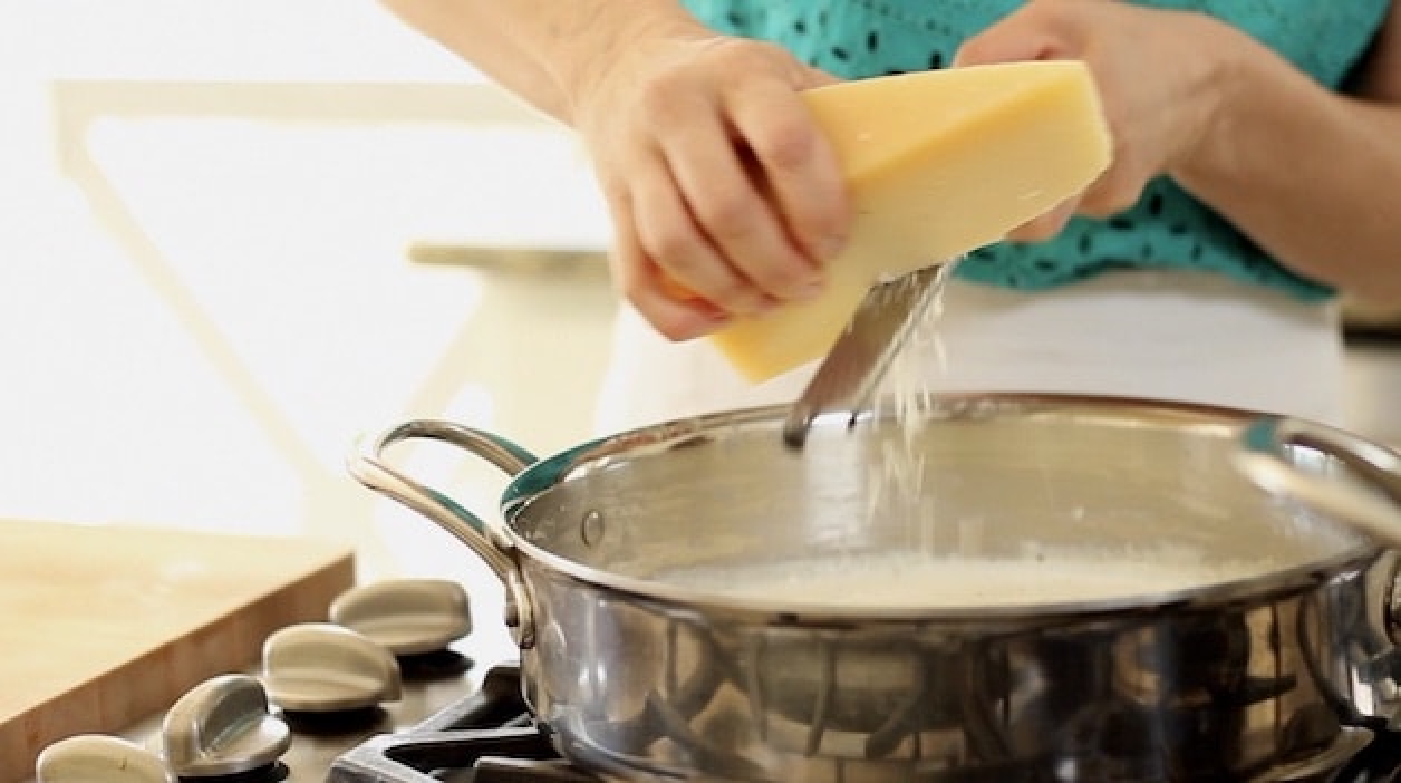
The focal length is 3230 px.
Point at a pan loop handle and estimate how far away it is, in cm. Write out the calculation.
Position in the image: (449, 507)
Opposite edges: (395, 427), (534, 634)
Size in the image = √((534 − 395)² + (634 − 427)²) = 249 px
Physical size ≈ 7.5 cm
Distance = focal length × physical size ÷ size in the image = 3230 × 7.5 ÷ 249 = 97.3 cm
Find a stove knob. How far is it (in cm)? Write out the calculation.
Position in the image: (407, 614)
Opposite edges: (331, 610), (471, 621)
Size in the image = √((471 − 331)² + (621 − 610)²) = 140 px
Physical size ≈ 5.0 cm
Distance = focal length × physical size ÷ size in the image = 3230 × 5.0 ÷ 140 = 115.4 cm
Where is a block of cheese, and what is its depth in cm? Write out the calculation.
Position in the image: (931, 181)
Opposite edges: (721, 351), (1083, 65)
Size in the image = √((1083 − 721)² + (351 − 65)²) = 461 px
Physical size ≈ 14.0 cm
Distance = focal length × physical size ÷ size in the image = 3230 × 14.0 ÷ 461 = 98.1 cm
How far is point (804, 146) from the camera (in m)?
0.966
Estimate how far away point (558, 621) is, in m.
0.929
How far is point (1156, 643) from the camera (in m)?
0.869
